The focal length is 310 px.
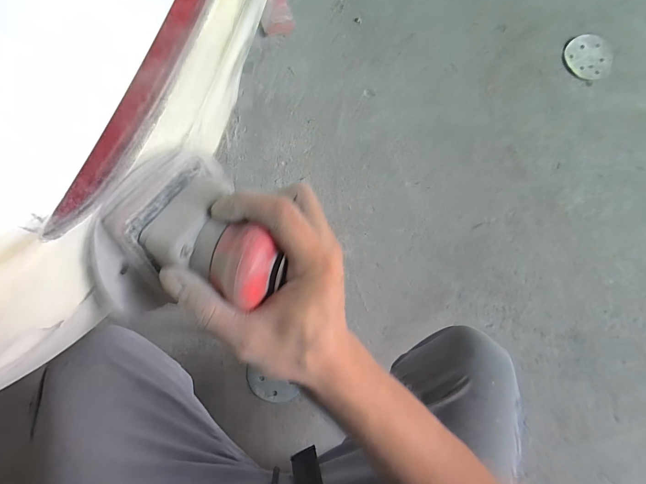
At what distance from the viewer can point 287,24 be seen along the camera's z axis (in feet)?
2.388

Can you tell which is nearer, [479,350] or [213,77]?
[213,77]

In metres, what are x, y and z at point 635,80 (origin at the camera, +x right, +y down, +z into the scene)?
(0.728, -0.376, 0.724)

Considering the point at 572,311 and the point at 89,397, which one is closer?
the point at 89,397

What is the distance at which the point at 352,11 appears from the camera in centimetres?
73.1

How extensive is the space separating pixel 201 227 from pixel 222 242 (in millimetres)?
17

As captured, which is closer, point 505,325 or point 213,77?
point 213,77

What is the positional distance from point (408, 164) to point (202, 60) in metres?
0.575

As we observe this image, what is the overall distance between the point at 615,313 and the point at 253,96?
930mm

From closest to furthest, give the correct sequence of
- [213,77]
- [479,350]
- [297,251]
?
[297,251], [213,77], [479,350]

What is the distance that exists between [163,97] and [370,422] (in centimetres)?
24.6

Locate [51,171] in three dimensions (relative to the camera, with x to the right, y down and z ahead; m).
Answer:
(-0.116, -0.030, 0.132)

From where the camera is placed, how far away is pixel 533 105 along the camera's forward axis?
0.712 m

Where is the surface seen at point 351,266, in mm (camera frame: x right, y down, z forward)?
(61, 52, 657)

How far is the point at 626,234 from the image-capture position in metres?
0.678

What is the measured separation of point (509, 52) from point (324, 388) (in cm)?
88.5

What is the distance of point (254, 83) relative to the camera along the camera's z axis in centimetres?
70.8

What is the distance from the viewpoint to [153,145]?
17.9cm

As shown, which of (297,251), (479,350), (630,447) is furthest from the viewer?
(630,447)

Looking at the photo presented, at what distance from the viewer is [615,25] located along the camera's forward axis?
0.743 metres

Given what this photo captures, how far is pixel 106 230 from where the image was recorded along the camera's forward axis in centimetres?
16.5

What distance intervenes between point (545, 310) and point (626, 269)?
22.0 cm

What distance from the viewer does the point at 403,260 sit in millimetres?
670
